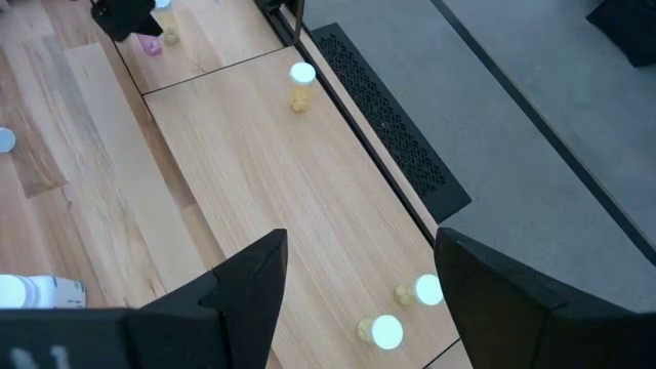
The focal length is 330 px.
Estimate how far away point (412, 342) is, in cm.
33.3
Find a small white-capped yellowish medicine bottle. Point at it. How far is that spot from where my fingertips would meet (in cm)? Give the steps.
Where the fingertips would meet: at (364, 243), depth ≈ 10.9 cm
Small white-capped yellowish medicine bottle: at (381, 328), depth ≈ 27.4 cm
Forward = object depth - fingertip depth = 27.4 - 10.9 = 16.5 cm
Right of the fingertips ≈ 3.0 cm
Down from the fingertips ≈ 9.9 cm
Total distance = √(forward² + right² + down²) = √(16.5² + 3.0² + 9.9²) = 19.5 cm
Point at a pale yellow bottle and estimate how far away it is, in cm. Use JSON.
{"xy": [301, 73], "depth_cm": 35.7}
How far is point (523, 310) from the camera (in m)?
0.062
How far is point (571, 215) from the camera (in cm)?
152.2
